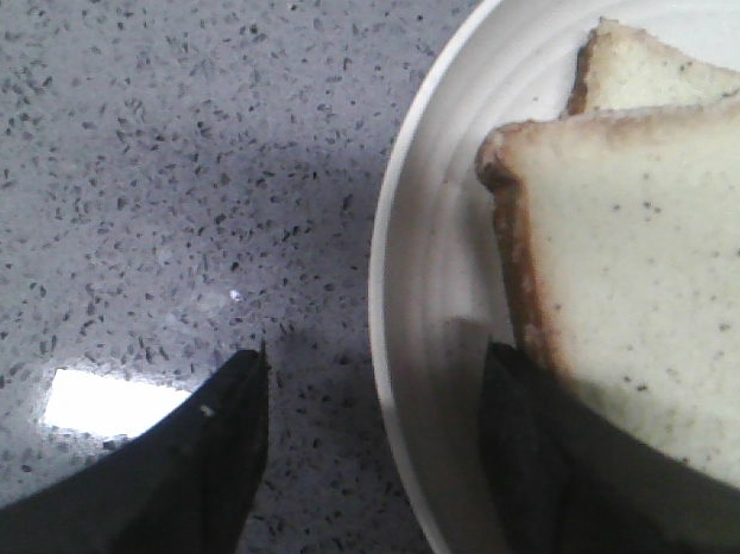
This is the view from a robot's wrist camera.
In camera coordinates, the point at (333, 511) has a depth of 5.6 inches.
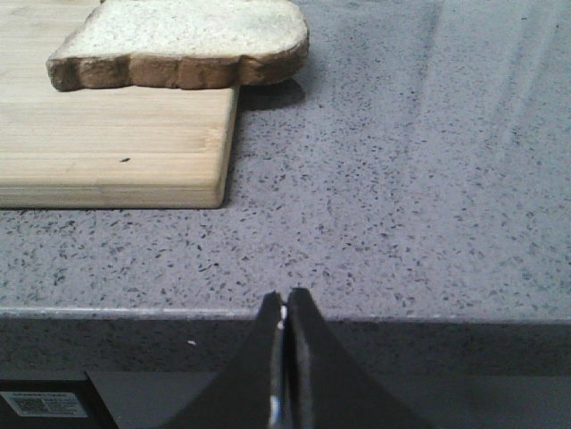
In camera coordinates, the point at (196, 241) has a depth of 7.0 inches.
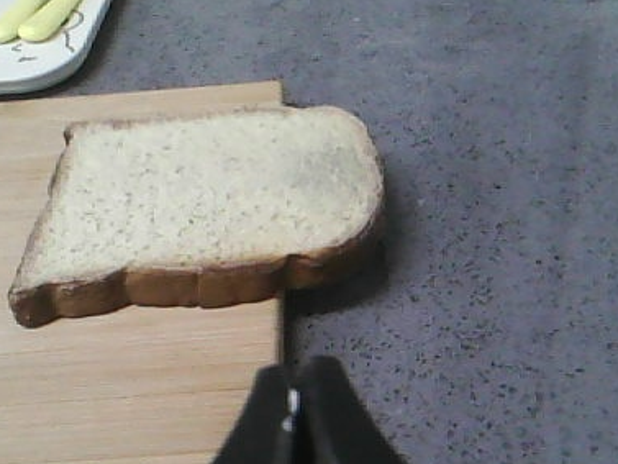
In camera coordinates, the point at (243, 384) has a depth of 10.5 inches.
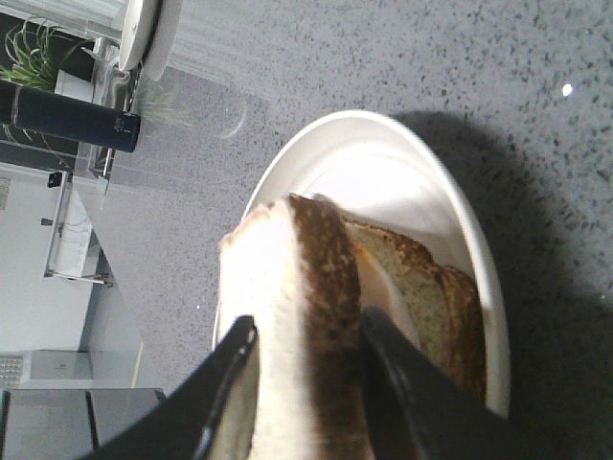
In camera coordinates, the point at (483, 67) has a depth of 7.1 inches.
